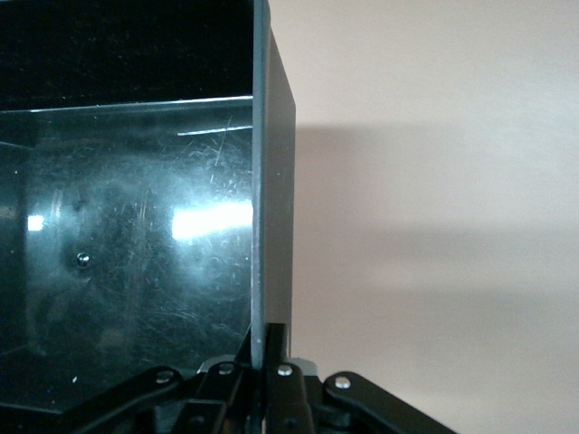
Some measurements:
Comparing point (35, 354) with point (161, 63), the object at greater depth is point (35, 354).
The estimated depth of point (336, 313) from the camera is 14.4 inches.
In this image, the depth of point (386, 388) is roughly 14.6 inches.
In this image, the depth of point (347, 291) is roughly 14.3 inches.
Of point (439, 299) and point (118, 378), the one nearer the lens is point (118, 378).
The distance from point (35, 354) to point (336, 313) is 10.4 inches.
